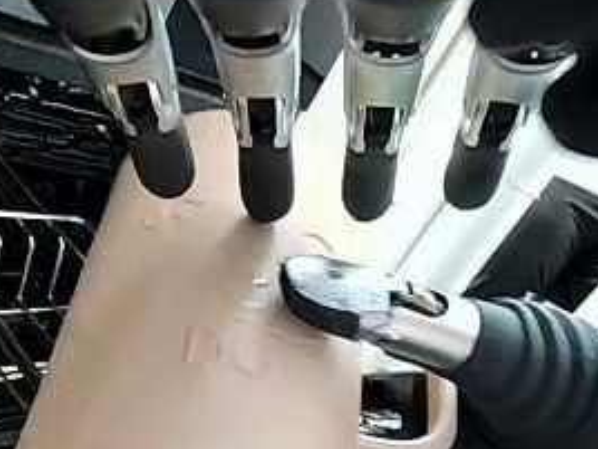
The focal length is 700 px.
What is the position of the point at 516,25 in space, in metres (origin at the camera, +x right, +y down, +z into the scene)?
(0.020, -0.018, 0.067)

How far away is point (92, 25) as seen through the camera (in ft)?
0.373

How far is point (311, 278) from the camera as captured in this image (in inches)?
6.04

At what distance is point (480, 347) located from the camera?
0.618ft

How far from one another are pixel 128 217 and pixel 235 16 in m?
0.061

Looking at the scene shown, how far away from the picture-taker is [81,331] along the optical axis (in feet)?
0.489

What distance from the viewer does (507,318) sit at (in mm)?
194

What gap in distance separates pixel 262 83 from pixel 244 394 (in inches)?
2.32

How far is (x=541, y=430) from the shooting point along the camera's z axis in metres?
0.198

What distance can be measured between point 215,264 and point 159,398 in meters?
0.036

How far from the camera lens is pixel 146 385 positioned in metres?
0.133

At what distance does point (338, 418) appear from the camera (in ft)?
0.464

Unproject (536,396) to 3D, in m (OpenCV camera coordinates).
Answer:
(0.069, 0.049, 0.193)

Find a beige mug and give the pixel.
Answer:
[204,436]
